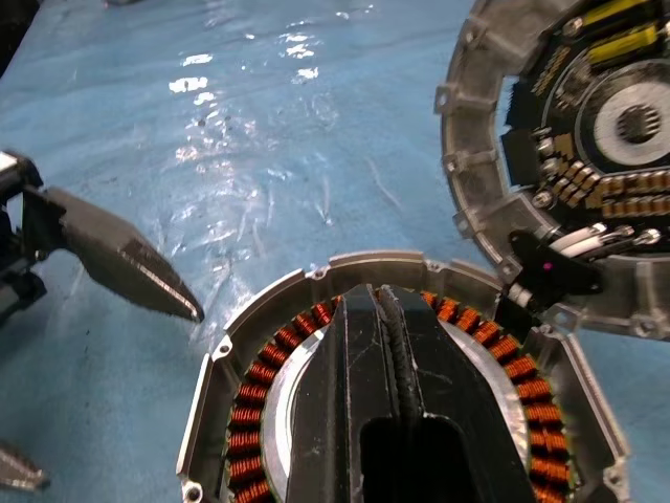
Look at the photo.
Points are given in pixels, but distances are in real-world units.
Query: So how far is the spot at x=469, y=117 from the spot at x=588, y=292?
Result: approx. 0.051 metres
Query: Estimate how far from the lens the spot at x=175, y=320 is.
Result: approx. 0.164 metres
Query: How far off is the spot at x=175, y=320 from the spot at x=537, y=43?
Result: approx. 0.148 metres
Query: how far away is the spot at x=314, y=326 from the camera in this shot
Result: approx. 0.125 metres
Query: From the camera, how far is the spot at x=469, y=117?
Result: approx. 0.106 metres
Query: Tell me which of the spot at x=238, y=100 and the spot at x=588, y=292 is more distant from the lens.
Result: the spot at x=238, y=100
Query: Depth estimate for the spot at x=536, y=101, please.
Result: approx. 0.095 metres
